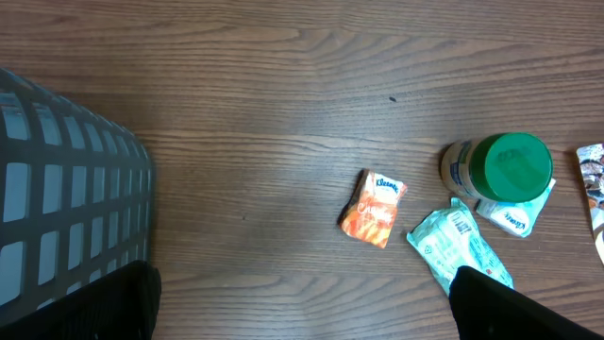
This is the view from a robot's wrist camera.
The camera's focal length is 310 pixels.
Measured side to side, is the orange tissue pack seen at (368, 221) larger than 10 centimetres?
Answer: No.
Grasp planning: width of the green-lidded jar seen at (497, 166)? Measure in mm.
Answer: Just about 61 millimetres.
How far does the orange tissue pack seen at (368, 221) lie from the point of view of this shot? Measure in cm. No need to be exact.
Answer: The camera is 33 centimetres from the orange tissue pack seen at (368, 221).
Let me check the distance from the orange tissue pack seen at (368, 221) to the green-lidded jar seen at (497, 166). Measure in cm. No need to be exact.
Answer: Roughly 13 centimetres in a straight line.
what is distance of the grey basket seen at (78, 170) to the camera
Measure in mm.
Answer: The camera is 193 millimetres from the grey basket seen at (78, 170).
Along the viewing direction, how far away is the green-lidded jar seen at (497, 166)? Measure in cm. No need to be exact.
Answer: 28 centimetres from the camera.
